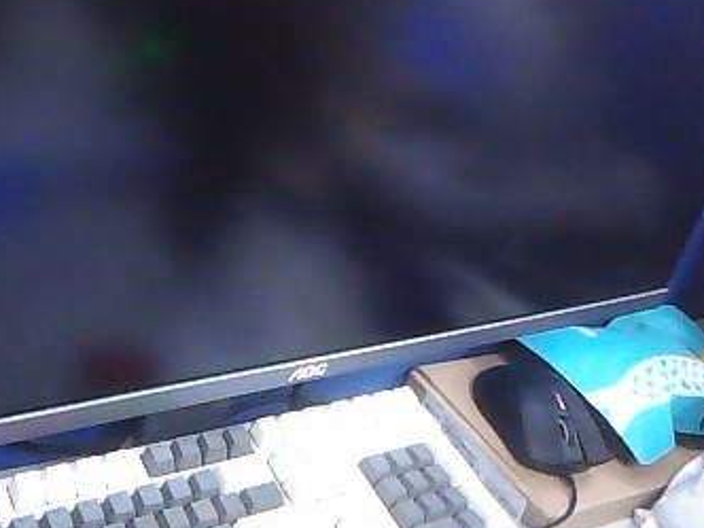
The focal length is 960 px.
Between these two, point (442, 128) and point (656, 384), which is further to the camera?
point (656, 384)

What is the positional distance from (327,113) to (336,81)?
0.049 feet

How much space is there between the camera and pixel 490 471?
749 mm

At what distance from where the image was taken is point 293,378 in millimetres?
516

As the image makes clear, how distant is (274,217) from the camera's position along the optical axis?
0.44m

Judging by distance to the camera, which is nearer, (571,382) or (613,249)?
(613,249)

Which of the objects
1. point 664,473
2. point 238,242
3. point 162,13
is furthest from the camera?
point 664,473

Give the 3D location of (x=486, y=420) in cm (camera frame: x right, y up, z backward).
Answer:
(10.4, -12.2, -77.7)

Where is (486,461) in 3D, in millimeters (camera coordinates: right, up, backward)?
(100, -148, -752)

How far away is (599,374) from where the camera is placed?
2.641 feet

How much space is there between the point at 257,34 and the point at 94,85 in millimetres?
70

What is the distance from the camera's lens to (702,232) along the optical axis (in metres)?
0.94

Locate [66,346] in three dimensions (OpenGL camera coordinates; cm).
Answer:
(-12.3, -3.6, -40.9)

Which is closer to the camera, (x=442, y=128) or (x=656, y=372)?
(x=442, y=128)

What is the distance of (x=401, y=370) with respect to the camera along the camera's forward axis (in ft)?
2.70

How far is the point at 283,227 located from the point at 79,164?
0.375 feet

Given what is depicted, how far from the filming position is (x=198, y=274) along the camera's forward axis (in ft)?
1.41

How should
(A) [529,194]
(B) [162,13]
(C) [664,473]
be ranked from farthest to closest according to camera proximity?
(C) [664,473] > (A) [529,194] > (B) [162,13]

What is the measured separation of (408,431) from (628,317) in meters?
0.32

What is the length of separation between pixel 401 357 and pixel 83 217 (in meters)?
0.24

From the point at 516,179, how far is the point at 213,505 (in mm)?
269

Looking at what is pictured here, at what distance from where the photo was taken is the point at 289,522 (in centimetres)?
60.8

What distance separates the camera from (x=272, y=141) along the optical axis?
412 millimetres
